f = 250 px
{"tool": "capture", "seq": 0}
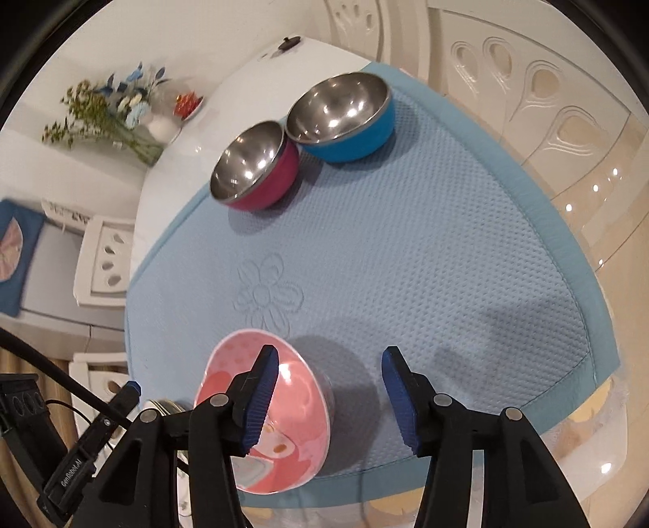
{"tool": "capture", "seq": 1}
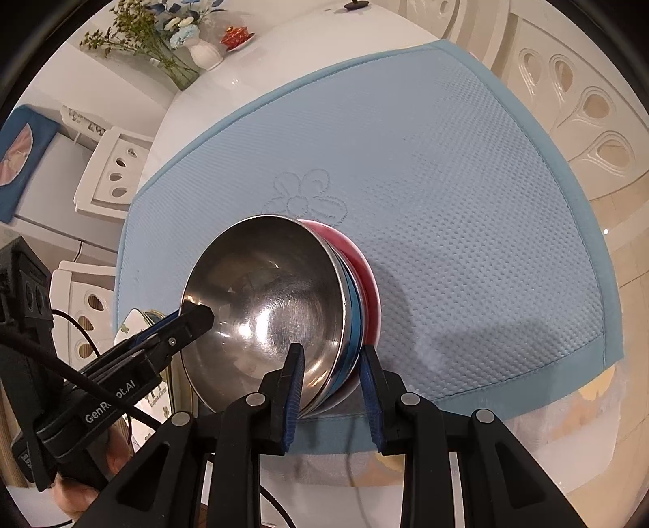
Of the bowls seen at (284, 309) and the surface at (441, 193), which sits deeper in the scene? surface at (441, 193)
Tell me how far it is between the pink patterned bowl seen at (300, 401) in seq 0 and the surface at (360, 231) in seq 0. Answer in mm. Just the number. 157
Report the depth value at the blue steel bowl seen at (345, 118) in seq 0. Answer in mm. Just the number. 234
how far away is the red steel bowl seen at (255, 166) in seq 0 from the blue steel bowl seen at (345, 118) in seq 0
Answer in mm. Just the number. 124
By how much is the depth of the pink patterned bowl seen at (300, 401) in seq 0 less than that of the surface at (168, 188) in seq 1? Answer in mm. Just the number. 163
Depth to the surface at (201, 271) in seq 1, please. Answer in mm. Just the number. 135
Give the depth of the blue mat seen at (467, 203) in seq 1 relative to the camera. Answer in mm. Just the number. 179
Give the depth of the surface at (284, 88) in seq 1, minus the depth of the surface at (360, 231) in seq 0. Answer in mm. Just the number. 91
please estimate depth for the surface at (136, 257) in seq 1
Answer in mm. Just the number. 367
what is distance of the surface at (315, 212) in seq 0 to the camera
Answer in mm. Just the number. 240
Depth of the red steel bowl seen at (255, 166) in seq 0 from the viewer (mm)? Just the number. 277
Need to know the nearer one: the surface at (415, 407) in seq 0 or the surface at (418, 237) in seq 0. surface at (415, 407) in seq 0
